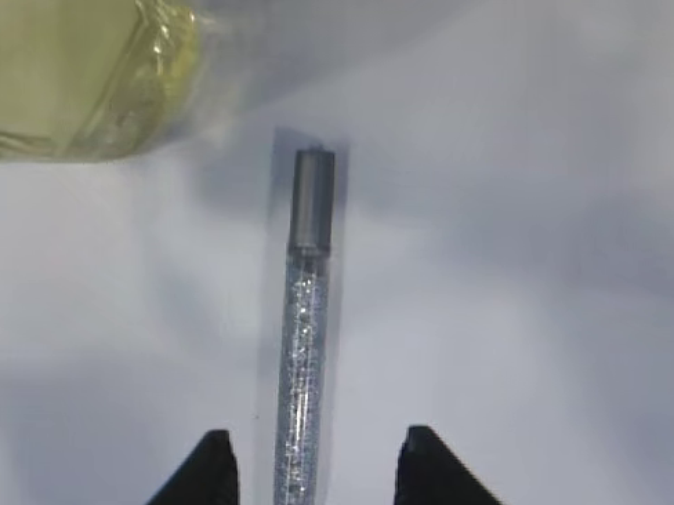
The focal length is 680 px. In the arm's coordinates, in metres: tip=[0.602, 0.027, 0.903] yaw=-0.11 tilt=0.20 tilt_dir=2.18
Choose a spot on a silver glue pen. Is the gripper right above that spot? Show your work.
Silver glue pen: at (305, 313)
Spot straight below the gripper: (349, 294)
Gap right in the picture: about -0.014 m
Gap up in the picture: about -0.004 m
Picture right, in the arm's axes = (cos(yaw), sin(yaw)) = (cos(-0.11), sin(-0.11)) = (0.994, -0.110)
Picture up, in the arm's axes = (-sin(yaw), cos(yaw)) = (0.110, 0.994)
Move = gap right * picture right + gap up * picture up = -0.014 * (0.994, -0.110) + (-0.004) * (0.110, 0.994) = (-0.014, -0.002) m
Target = tip + move = (0.602, 0.027) + (-0.014, -0.002) = (0.588, 0.025) m
Length of the move = sqrt((-0.014)^2 + (-0.002)^2) = 0.014 m
Lined up (within 0.02 m)? 0.014 < 0.02, so yes
